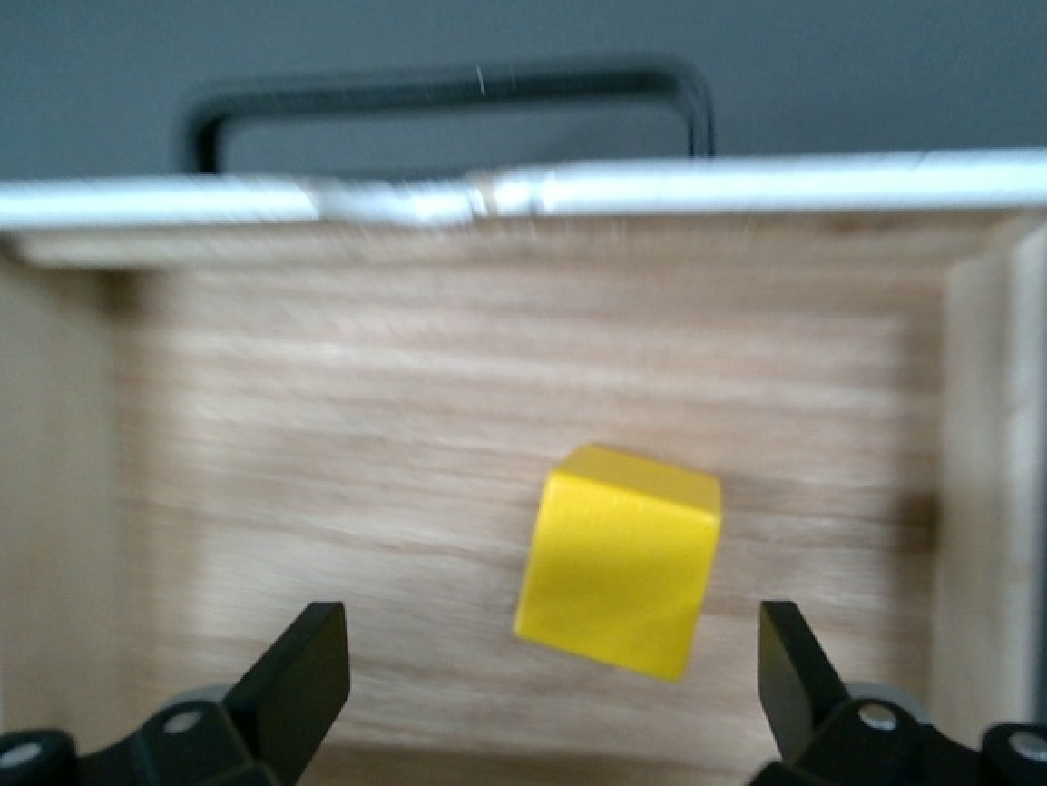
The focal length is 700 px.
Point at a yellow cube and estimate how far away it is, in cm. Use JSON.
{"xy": [626, 525], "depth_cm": 19.0}
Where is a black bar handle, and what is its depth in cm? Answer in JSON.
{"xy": [666, 80], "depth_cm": 20.4}
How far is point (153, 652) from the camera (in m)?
0.279
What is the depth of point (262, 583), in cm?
26.9
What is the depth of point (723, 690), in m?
0.249
